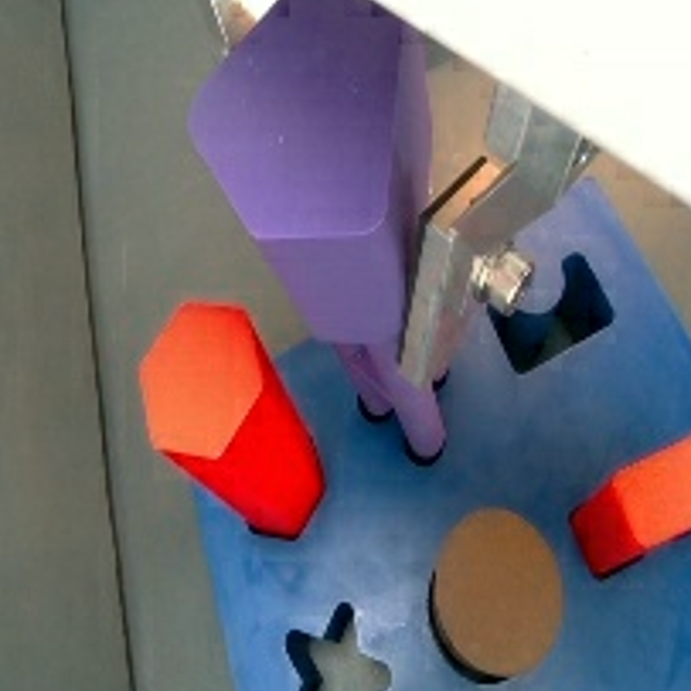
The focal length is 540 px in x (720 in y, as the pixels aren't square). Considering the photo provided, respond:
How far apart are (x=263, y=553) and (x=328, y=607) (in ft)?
0.12

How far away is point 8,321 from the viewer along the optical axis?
30.7 centimetres

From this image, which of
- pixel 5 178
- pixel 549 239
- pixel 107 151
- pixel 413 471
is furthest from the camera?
pixel 107 151

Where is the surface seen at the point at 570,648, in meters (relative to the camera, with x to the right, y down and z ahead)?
(0.089, 0.090, 0.213)

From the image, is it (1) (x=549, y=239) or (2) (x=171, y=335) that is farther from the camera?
(1) (x=549, y=239)

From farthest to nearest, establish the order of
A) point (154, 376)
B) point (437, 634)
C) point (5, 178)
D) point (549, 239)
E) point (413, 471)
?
point (5, 178) > point (549, 239) > point (413, 471) > point (437, 634) > point (154, 376)

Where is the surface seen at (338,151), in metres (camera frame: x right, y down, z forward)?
(-0.002, -0.033, 0.122)

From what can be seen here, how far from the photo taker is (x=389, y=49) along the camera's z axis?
127 millimetres

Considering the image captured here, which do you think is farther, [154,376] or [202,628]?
[202,628]

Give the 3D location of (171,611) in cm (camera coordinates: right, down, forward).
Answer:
(-9.7, 11.1, 28.6)

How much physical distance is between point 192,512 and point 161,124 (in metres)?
0.23

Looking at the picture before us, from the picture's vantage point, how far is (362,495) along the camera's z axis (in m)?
0.24

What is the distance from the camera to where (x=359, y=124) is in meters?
0.12

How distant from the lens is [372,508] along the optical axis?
0.789ft

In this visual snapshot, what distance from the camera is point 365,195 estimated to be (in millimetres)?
116

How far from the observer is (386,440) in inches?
9.83

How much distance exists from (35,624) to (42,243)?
0.614 feet

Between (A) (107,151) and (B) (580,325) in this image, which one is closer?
(B) (580,325)

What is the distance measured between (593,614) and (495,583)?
6.6 cm

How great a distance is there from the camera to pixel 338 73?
0.421 ft

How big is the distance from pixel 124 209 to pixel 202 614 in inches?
8.77

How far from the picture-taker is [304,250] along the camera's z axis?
0.396 feet

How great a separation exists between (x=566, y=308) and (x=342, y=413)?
134 mm
